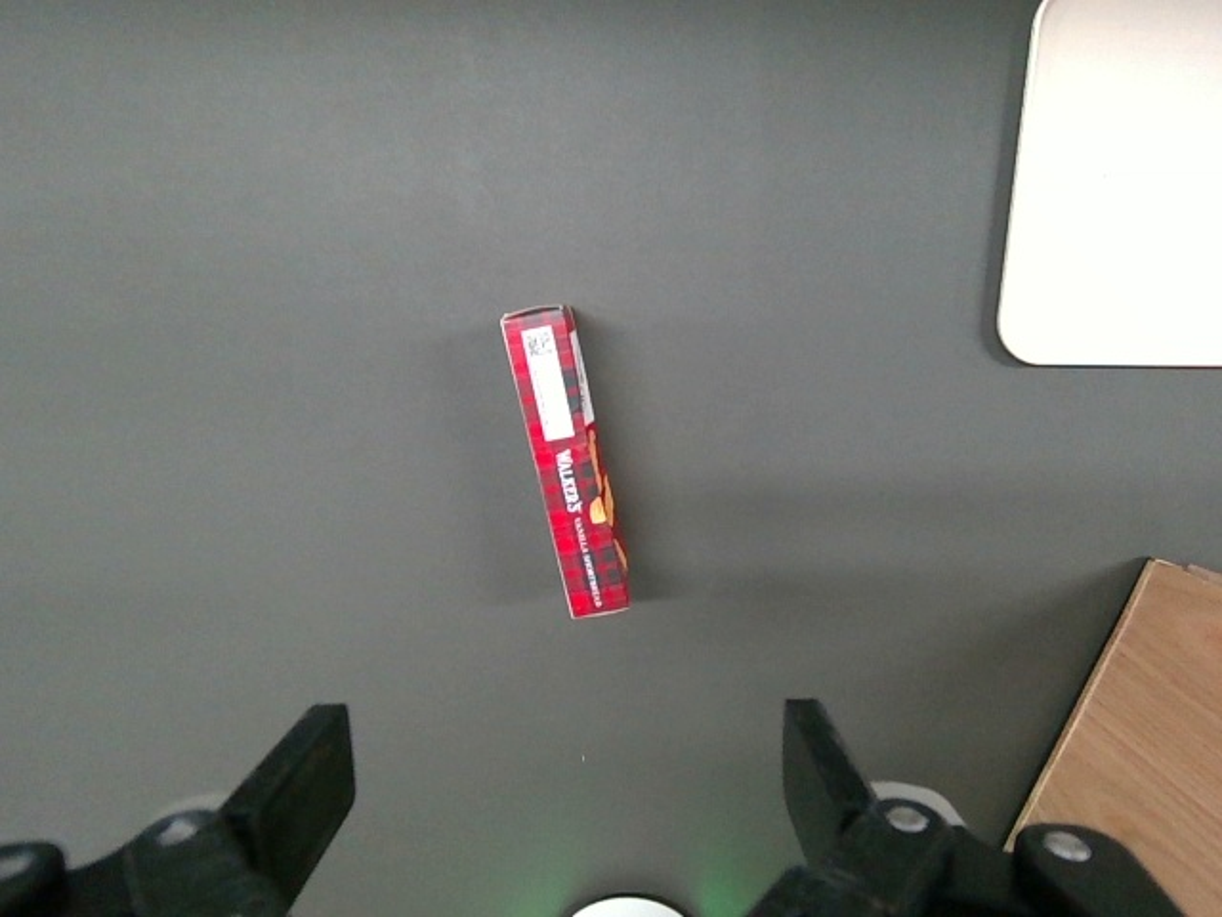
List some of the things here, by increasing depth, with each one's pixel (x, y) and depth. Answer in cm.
red plaid box: [547, 362]; 47.9 cm
white tray: [1114, 256]; 54.3 cm

